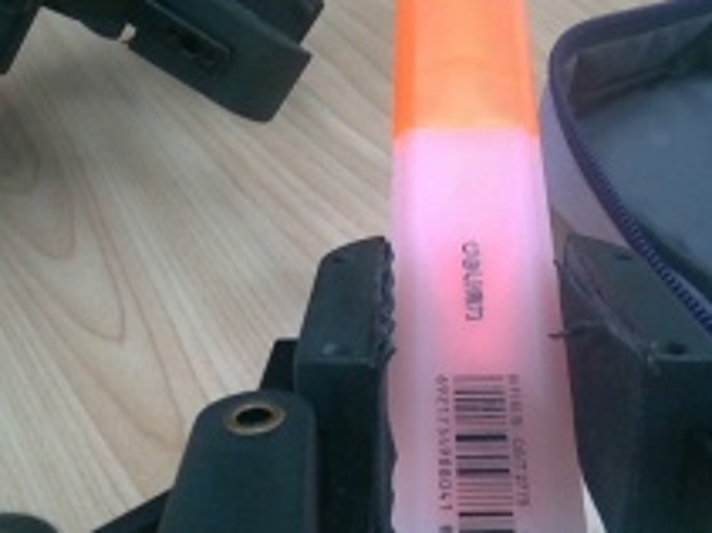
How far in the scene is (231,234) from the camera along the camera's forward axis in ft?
0.745

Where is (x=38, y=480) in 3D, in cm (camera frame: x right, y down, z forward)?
(-7.5, 5.1, 18.0)

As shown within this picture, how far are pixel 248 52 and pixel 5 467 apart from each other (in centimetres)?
11.6

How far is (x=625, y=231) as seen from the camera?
0.529 feet

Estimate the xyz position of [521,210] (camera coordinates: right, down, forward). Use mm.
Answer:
(23, -8, 102)

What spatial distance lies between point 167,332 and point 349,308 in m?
0.131

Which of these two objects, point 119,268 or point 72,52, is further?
point 72,52

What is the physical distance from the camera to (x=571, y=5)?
292 mm

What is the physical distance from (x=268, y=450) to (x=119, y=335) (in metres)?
0.150

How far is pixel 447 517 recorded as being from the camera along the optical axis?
0.273ft

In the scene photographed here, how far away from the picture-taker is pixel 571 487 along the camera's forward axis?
0.083 meters

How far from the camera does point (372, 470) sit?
7.8 cm

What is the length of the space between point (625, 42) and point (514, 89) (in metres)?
0.115

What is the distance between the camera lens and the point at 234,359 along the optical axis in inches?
7.75

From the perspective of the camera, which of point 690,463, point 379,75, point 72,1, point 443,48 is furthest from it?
point 379,75

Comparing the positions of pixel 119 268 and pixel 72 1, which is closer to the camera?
pixel 72 1

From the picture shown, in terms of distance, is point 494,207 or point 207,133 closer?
point 494,207

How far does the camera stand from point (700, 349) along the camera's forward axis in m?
0.070

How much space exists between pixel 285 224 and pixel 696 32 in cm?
14.4

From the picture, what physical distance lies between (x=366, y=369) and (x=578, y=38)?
15.6 cm

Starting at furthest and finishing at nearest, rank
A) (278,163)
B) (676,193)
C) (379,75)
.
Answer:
1. (379,75)
2. (278,163)
3. (676,193)

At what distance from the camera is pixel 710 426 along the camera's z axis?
0.071 metres

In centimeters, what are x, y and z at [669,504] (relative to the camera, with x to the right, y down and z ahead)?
(3.3, 2.5, 7.4)
